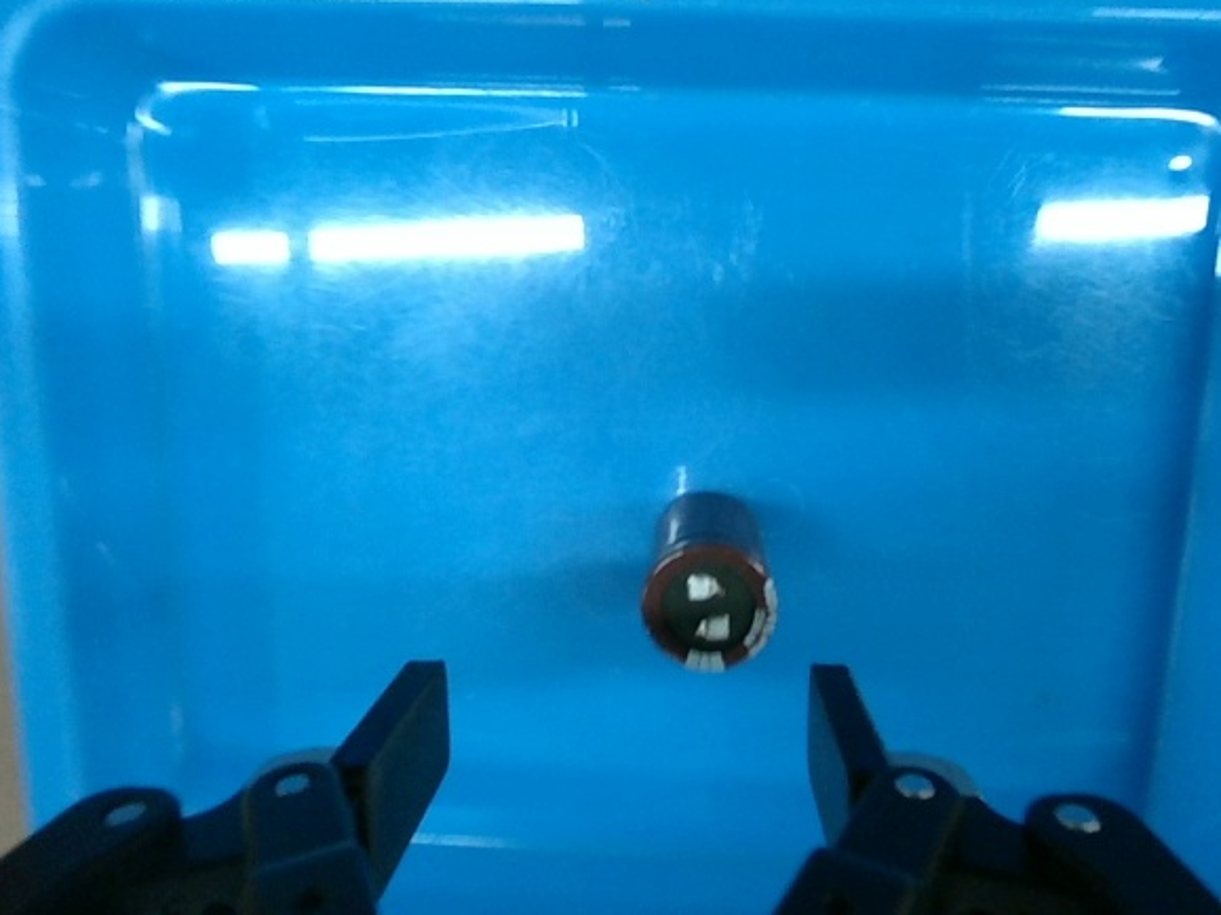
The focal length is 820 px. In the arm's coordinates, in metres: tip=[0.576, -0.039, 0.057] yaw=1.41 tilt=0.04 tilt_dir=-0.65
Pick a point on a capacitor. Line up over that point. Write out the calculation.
Capacitor: pixel (707, 587)
Spot straight below the gripper: (645, 611)
Error right in the image ≈ 0.016 m
Error up in the image ≈ 0.024 m
Image right, in the arm's axes = (cos(yaw), sin(yaw)) = (cos(1.41), sin(1.41)) = (0.160, 0.987)
Image up, in the arm's axes = (-sin(yaw), cos(yaw)) = (-0.987, 0.160)
Move = error right · image right + error up · image up = 0.016 · (0.160, 0.987) + 0.024 · (-0.987, 0.160) = (-0.021, 0.020) m
Goal = tip + move = (0.576, -0.039) + (-0.021, 0.020) = (0.555, -0.019) m
Distance to move = √((-0.021)² + 0.020²) = 0.029 m
Lined up already (within 0.02 m)? 0.029 ≥ 0.02, so no
